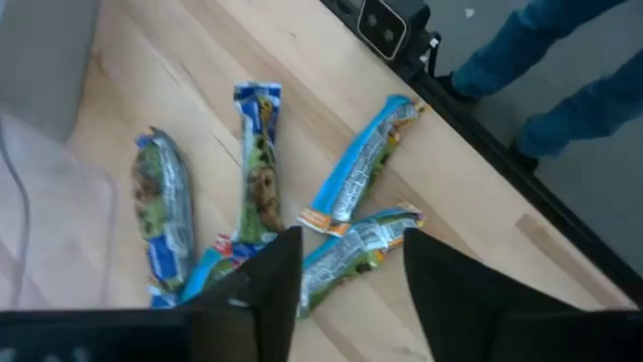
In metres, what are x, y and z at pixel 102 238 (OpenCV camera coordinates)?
(-0.165, 0.041, 0.240)

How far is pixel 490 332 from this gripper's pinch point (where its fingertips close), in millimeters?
54

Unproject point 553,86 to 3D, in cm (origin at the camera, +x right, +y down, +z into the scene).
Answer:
(87.2, -36.9, 122.7)

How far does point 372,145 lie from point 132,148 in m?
0.19

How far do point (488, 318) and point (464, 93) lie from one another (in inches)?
47.97

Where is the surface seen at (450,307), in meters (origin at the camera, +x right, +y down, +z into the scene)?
(0.029, 0.028, 0.075)

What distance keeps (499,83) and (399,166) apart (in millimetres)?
958

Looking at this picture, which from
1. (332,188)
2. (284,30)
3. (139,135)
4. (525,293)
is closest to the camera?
(525,293)

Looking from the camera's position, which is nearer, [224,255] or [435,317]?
[435,317]

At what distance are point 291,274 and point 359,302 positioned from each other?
0.17 m

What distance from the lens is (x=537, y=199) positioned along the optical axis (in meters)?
0.25

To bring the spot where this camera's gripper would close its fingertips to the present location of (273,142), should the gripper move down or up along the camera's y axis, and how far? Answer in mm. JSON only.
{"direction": "up", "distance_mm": 51}

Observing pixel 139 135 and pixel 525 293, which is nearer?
pixel 525 293

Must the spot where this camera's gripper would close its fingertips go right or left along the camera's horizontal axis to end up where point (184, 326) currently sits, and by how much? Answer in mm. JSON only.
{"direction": "left", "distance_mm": 25}

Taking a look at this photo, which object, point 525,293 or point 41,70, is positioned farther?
point 41,70

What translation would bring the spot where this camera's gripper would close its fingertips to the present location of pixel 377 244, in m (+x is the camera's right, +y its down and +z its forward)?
(0.027, 0.023, 0.118)

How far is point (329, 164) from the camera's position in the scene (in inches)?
10.24

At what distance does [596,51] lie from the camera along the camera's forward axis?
125.8 cm

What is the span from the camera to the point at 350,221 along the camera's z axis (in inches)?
9.11

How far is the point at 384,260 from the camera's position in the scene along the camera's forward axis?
0.25 metres

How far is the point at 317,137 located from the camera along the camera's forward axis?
0.869 feet

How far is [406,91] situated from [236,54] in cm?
14.8

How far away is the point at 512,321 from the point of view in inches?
2.13

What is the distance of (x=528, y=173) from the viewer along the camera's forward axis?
0.837 ft

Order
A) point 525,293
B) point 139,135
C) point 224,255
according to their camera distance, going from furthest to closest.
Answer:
1. point 139,135
2. point 224,255
3. point 525,293

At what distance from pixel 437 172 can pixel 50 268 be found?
11.80 inches

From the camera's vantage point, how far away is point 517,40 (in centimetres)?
86.7
